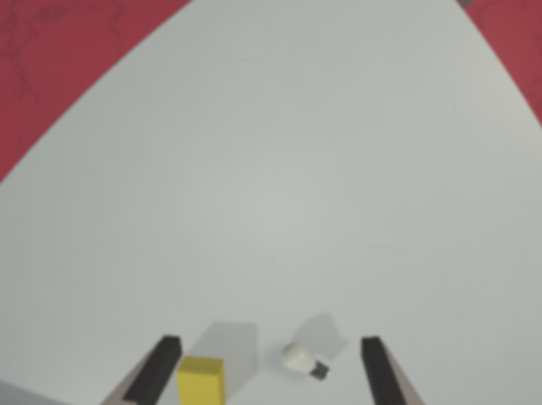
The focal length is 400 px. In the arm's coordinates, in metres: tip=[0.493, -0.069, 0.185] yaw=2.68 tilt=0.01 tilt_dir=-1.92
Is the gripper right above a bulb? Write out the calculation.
Bulb: pixel (303, 361)
Spot straight below the gripper: (285, 232)
Error right in the image ≈ 0.011 m
Error up in the image ≈ -0.098 m
Image right, in the arm's axes = (cos(yaw), sin(yaw)) = (cos(2.68), sin(2.68)) = (-0.895, 0.445)
Image up, in the arm's axes = (-sin(yaw), cos(yaw)) = (-0.445, -0.895)
Move = error right × image right + error up × image up = 0.011 × (-0.895, 0.445) + (-0.098) × (-0.445, -0.895) = (0.034, 0.093) m
Target = tip + move = (0.493, -0.069) + (0.034, 0.093) = (0.527, 0.024) m
Length of the move = √(0.034² + 0.093²) = 0.099 m
Lined up (within 0.02 m)? 0.099 ≥ 0.02, so no
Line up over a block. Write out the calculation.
Block: pixel (201, 387)
Spot straight below the gripper: (285, 232)
Error right in the image ≈ -0.068 m
Error up in the image ≈ -0.120 m
Image right, in the arm's axes = (cos(yaw), sin(yaw)) = (cos(2.68), sin(2.68)) = (-0.895, 0.445)
Image up, in the arm's axes = (-sin(yaw), cos(yaw)) = (-0.445, -0.895)
Move = error right × image right + error up × image up = -0.068 × (-0.895, 0.445) + (-0.120) × (-0.445, -0.895) = (0.114, 0.077) m
Target = tip + move = (0.493, -0.069) + (0.114, 0.077) = (0.607, 0.008) m
Length of the move = √(0.114² + 0.077²) = 0.138 m
Lined up to begin with (within 0.02 m)? 0.138 ≥ 0.02, so no
